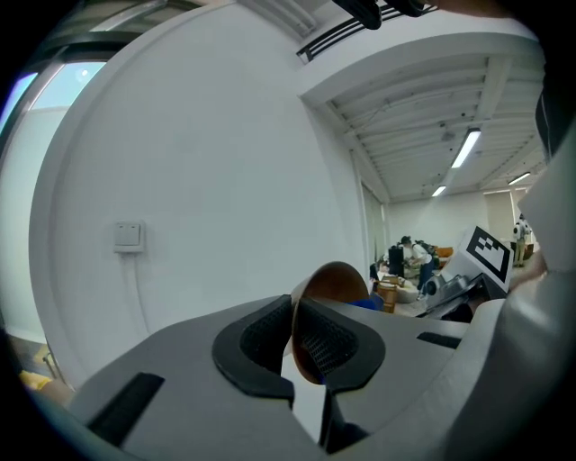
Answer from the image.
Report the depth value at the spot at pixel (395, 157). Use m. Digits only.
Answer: 2.0
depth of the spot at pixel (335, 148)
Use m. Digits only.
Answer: 1.3
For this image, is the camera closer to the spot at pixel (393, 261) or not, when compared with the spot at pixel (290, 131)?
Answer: no
